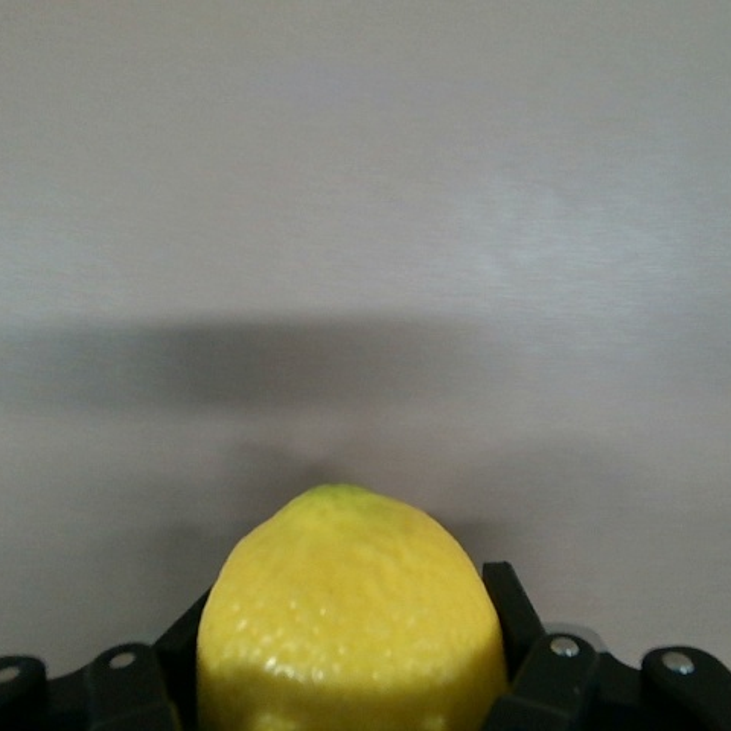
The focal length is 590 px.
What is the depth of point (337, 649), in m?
0.101
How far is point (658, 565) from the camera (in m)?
0.192
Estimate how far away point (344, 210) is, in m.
0.182
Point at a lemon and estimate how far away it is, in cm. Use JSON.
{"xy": [349, 617], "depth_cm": 10.4}
